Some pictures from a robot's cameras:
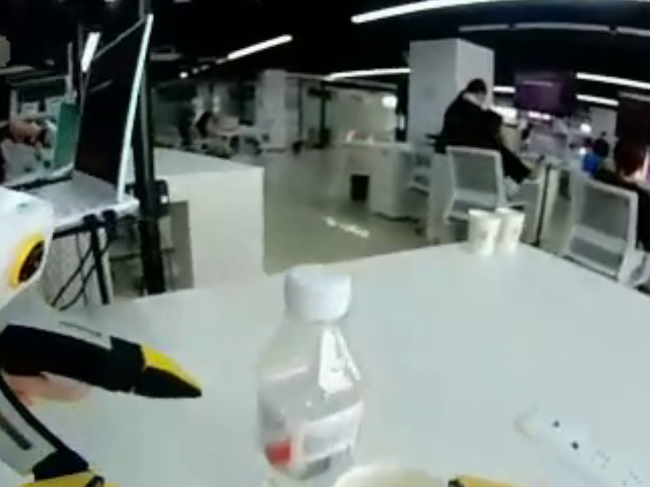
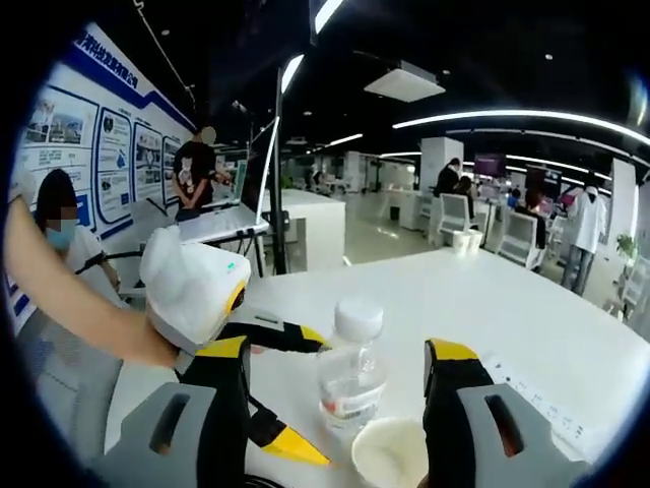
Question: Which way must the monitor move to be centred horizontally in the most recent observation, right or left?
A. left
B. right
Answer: A.

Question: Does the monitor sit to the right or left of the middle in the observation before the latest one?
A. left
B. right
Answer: A.

